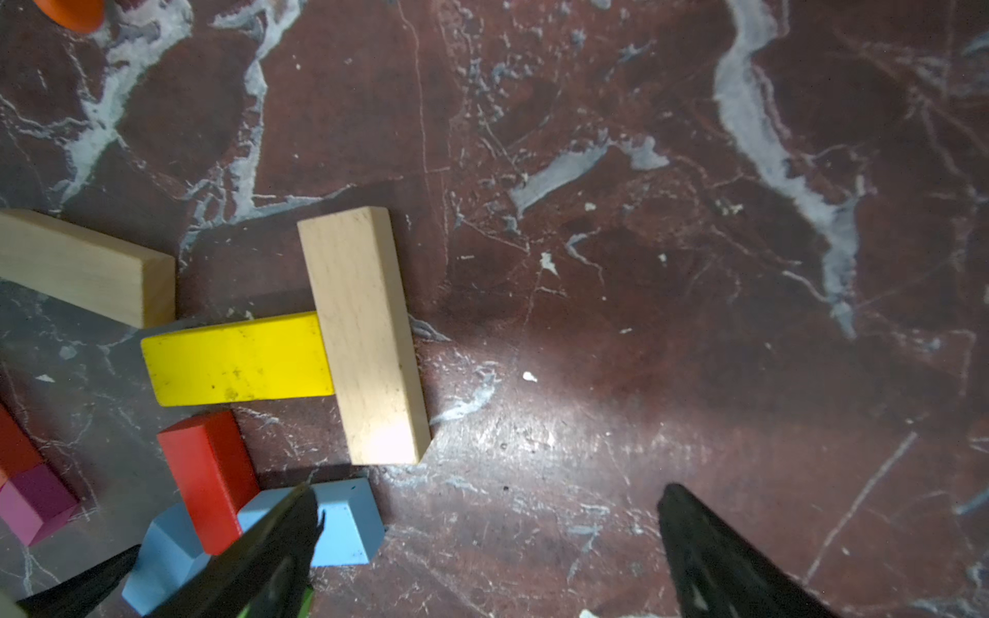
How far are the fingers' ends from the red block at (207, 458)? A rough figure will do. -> 14 cm
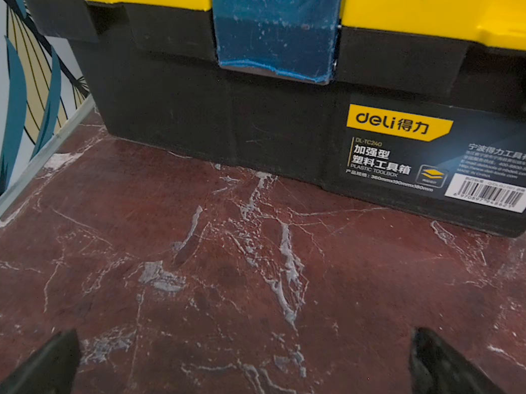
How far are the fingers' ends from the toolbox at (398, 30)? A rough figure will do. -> 13 cm
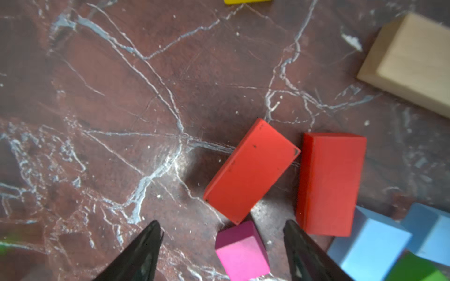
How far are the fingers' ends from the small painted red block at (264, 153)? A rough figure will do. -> 5 cm
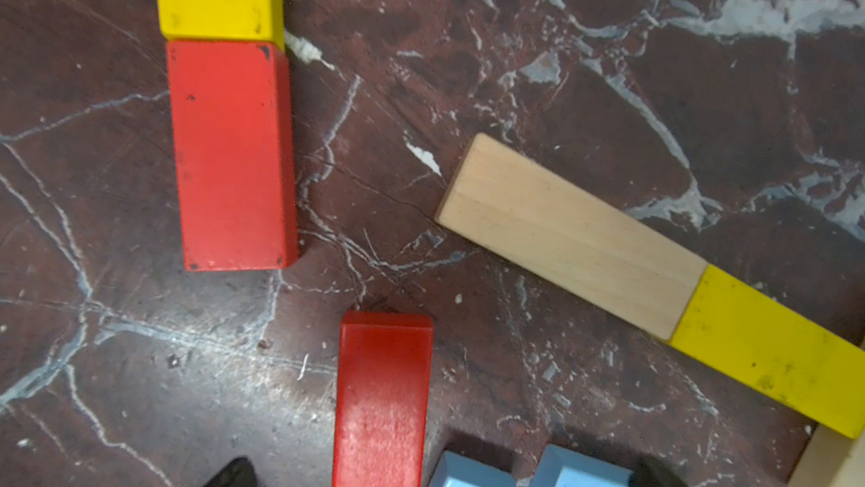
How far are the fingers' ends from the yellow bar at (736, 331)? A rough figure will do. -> 12 cm
